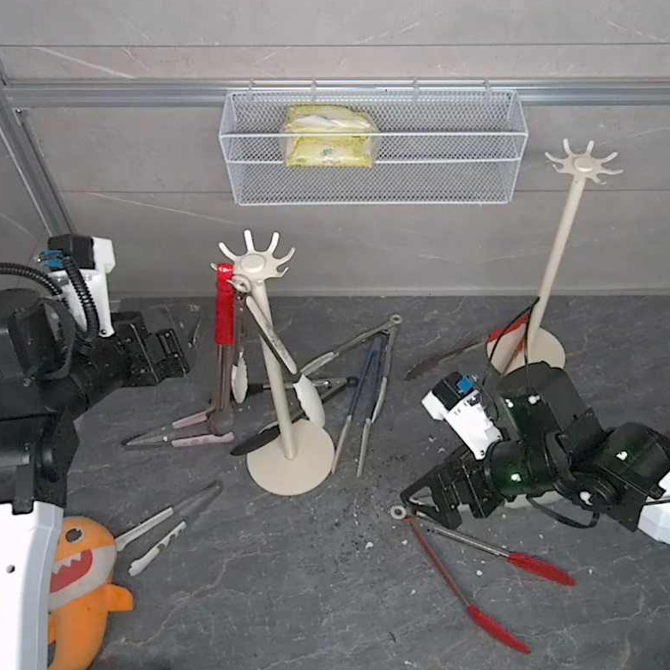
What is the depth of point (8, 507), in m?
0.42
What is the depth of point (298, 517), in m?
0.94
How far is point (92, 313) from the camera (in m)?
0.51
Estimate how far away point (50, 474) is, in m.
0.45
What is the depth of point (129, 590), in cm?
85.0
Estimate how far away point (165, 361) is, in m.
0.58
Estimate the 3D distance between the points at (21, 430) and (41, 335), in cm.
7.7
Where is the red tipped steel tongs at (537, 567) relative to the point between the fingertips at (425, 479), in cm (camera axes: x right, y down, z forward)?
18.0, 16.1, 16.3
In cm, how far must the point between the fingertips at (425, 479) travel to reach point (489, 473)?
11.2
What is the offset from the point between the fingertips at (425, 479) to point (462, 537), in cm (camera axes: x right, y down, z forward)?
7.2, 11.7, 16.2
